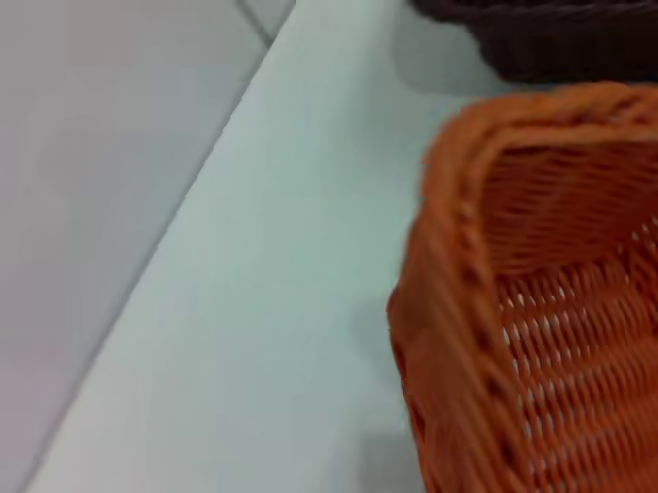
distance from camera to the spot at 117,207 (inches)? 17.5in.
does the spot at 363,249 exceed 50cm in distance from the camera Nope.
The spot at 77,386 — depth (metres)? 0.458m.
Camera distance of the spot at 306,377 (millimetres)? 379mm.
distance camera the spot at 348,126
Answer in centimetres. 43.9cm.
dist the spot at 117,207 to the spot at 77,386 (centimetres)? 13.4cm.
